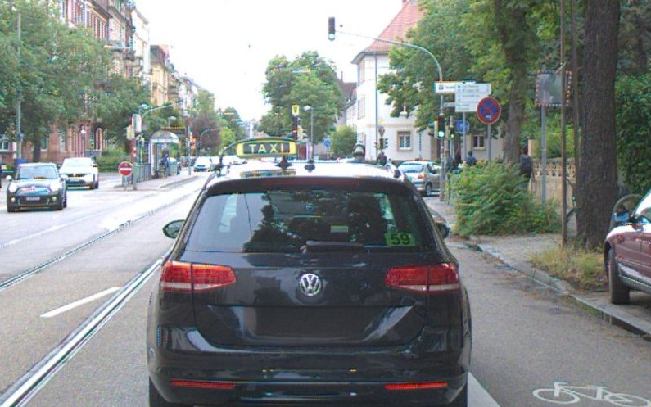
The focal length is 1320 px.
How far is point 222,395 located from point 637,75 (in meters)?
28.2

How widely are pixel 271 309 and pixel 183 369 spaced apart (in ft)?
1.66

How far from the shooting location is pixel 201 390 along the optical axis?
6423 mm

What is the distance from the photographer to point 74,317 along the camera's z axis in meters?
12.6

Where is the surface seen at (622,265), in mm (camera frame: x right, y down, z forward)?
(3338, 667, 14917)

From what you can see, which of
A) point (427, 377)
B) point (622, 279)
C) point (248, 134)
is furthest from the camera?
point (622, 279)

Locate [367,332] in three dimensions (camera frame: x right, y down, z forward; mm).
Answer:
(205, 599, 6520)

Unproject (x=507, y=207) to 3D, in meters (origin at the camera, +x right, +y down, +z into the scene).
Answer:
(3.87, 0.08, 28.17)

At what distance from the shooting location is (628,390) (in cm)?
921

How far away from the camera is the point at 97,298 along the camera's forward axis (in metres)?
14.3

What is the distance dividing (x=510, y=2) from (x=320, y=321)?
20.4 m

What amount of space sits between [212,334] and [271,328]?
0.29m

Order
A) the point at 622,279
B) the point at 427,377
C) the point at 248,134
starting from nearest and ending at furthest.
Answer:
the point at 427,377 → the point at 248,134 → the point at 622,279

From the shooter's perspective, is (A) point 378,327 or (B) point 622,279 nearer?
(A) point 378,327

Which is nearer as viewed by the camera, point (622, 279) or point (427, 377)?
point (427, 377)

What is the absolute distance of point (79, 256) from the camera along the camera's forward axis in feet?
66.4

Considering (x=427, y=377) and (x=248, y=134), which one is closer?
(x=427, y=377)

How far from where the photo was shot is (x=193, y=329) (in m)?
6.43

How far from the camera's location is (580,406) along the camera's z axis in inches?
329

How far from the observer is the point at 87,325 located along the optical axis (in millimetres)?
12026

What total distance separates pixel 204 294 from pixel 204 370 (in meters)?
0.36

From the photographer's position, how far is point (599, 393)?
29.4ft

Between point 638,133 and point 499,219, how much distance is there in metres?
4.31
